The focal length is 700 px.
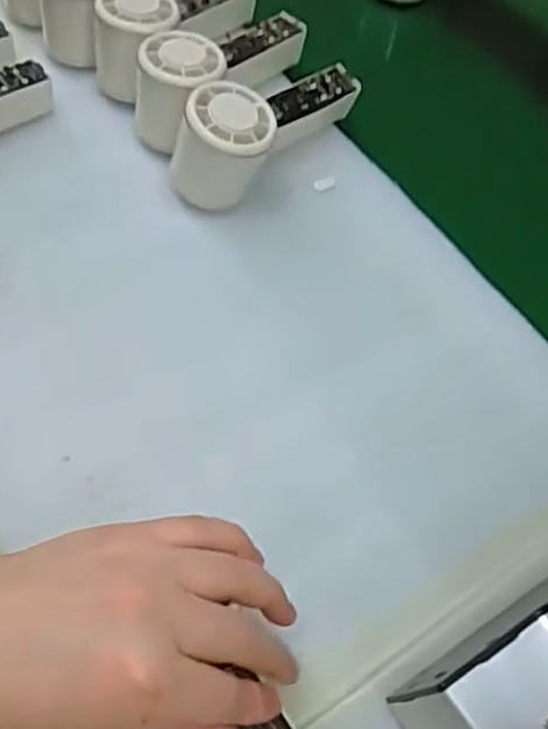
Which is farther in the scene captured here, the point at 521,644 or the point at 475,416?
the point at 475,416

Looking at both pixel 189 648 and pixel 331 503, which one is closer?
pixel 189 648

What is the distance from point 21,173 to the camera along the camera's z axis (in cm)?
48.6

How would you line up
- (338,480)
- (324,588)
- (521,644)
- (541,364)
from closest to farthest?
1. (521,644)
2. (324,588)
3. (338,480)
4. (541,364)

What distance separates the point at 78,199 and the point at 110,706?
13.48 inches

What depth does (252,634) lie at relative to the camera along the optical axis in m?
0.278

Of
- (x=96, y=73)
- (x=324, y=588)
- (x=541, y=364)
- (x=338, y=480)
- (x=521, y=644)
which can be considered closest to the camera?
(x=521, y=644)

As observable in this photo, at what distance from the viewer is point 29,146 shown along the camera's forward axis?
0.499 meters

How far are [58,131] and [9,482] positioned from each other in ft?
0.899

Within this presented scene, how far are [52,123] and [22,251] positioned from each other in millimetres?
119

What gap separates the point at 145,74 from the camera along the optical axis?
0.478 m

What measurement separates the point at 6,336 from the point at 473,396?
0.280m

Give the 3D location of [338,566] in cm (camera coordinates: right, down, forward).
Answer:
(3.3, 10.8, 37.0)

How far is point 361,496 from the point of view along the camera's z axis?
39.5 centimetres

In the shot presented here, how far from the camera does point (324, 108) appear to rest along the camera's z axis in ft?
1.659

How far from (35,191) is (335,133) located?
0.220m

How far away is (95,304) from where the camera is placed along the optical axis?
0.432m

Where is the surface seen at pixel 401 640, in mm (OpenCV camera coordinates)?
(62, 135, 340)

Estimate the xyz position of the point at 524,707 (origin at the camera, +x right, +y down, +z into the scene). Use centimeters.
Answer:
(9.2, 12.8, 26.2)

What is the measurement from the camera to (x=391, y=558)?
1.233 feet

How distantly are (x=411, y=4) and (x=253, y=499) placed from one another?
0.496m

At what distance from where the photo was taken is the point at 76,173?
19.12 inches
